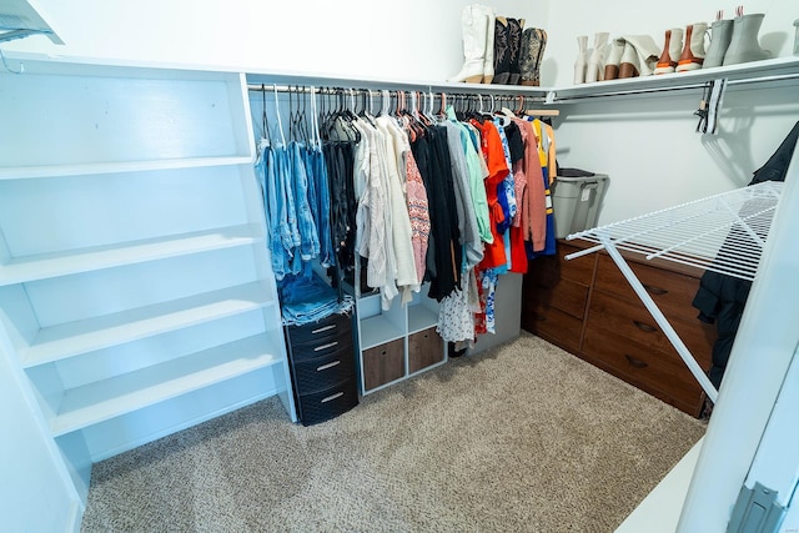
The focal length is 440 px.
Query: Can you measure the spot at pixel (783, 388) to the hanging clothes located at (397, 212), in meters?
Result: Approx. 1.36 m
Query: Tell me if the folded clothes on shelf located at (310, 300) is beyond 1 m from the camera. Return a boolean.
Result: True
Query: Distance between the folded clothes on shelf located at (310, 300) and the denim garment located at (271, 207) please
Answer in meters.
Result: Approx. 0.51 m
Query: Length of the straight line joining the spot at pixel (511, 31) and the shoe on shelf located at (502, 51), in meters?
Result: Approx. 0.11 m
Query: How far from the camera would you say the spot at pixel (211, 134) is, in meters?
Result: Approx. 1.86 m
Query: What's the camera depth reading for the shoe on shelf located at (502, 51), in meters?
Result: Approx. 2.27 m
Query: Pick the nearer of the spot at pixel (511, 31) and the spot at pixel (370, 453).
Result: The spot at pixel (370, 453)
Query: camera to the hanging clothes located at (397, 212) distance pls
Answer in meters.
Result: Approx. 1.80 m
